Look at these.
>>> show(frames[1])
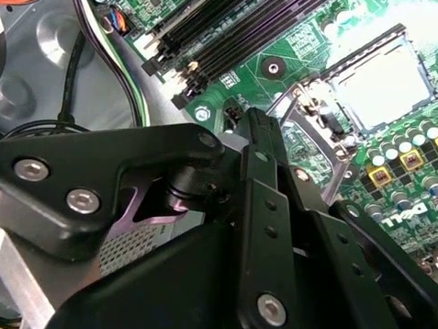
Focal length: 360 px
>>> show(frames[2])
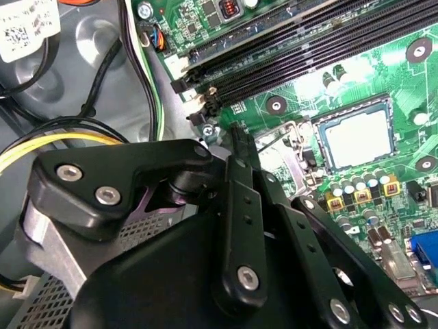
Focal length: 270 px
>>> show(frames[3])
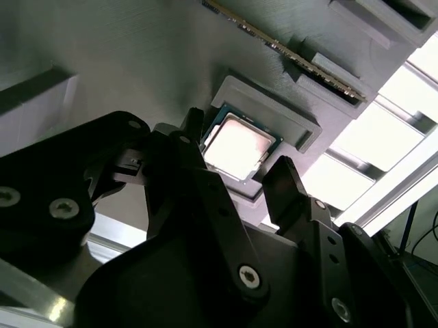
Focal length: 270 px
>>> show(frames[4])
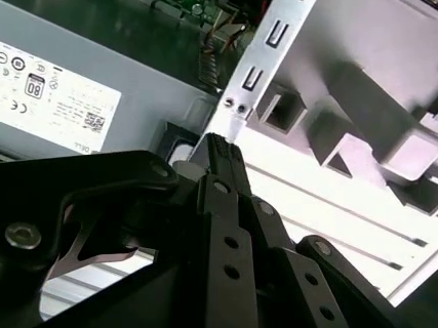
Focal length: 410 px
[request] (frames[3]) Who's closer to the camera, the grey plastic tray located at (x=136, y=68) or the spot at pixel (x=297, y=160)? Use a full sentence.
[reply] Between the grey plastic tray located at (x=136, y=68) and the spot at pixel (x=297, y=160), the one that comes first in depth is the grey plastic tray located at (x=136, y=68).
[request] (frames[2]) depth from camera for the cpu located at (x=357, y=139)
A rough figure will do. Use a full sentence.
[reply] Relative to the camera, the cpu located at (x=357, y=139) sits at a depth of 157 millimeters.
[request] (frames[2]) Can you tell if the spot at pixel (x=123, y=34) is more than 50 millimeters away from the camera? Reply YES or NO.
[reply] YES
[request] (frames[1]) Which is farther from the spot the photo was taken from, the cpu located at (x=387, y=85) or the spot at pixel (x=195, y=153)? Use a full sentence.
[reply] Between the cpu located at (x=387, y=85) and the spot at pixel (x=195, y=153), the more distant from the lens is the cpu located at (x=387, y=85).
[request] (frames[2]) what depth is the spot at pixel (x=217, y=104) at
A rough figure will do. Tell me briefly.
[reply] The depth of the spot at pixel (x=217, y=104) is 148 millimeters.
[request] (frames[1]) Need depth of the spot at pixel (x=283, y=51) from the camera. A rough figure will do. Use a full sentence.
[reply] The camera is separated from the spot at pixel (x=283, y=51) by 169 millimeters.
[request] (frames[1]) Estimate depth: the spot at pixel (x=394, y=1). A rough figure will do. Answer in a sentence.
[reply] The distance between the camera and the spot at pixel (x=394, y=1) comes out to 152 millimeters.
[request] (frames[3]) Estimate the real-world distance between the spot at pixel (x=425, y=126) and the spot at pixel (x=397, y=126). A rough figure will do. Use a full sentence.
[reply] The Euclidean distance from the spot at pixel (x=425, y=126) to the spot at pixel (x=397, y=126) measures 17 millimeters.
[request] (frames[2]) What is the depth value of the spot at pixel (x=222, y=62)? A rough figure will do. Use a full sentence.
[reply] In camera coordinates, the spot at pixel (x=222, y=62) has a depth of 139 millimeters.
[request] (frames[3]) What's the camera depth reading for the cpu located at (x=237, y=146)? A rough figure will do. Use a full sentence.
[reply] The scene depth at the cpu located at (x=237, y=146) is 147 millimeters.
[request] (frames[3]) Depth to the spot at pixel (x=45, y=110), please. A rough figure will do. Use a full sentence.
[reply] Measured from the camera, the spot at pixel (x=45, y=110) is 129 millimeters away.
